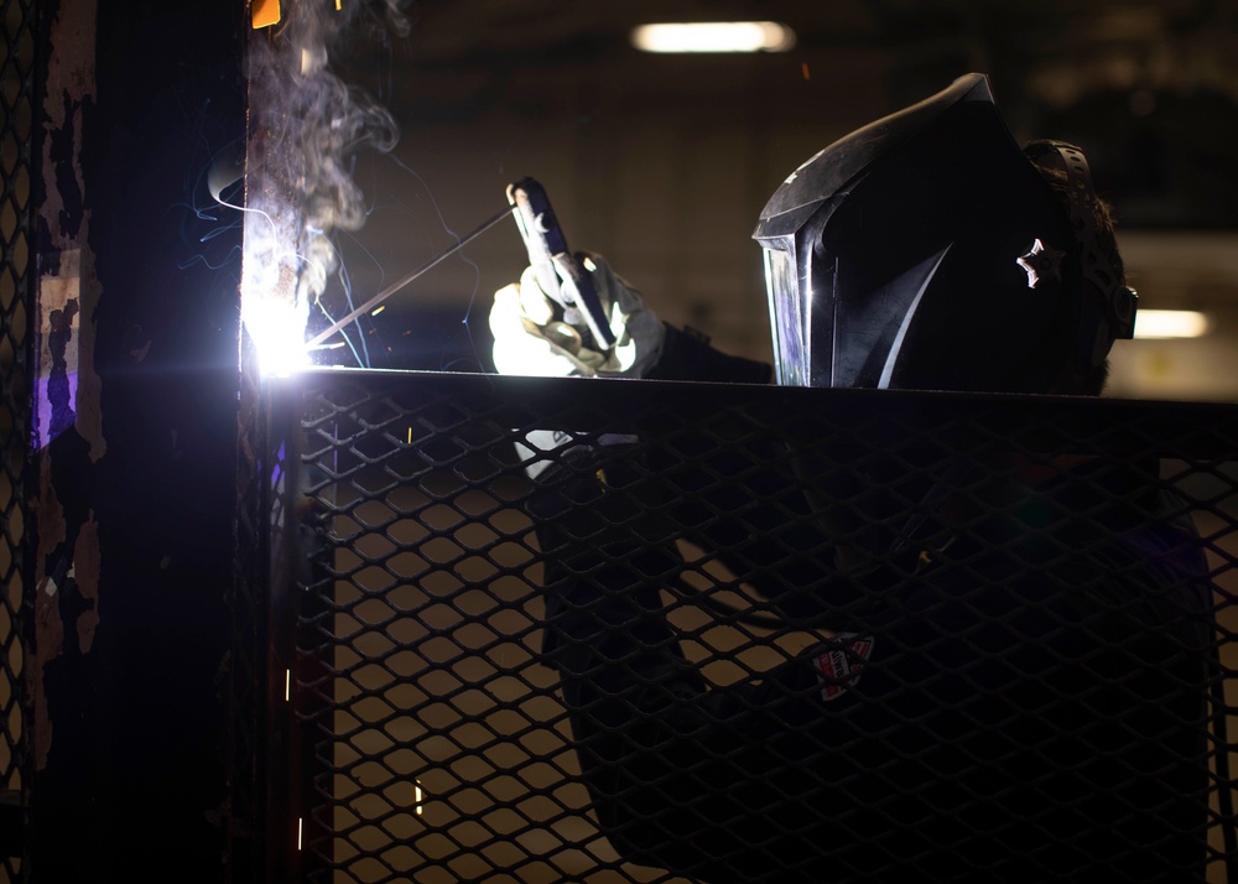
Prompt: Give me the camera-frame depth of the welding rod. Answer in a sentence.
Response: It's about 93.8 centimeters away.

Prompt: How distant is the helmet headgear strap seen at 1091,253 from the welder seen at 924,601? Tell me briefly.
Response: Close to 34.2 centimeters.

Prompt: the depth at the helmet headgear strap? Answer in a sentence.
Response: That's 91.7 centimeters.

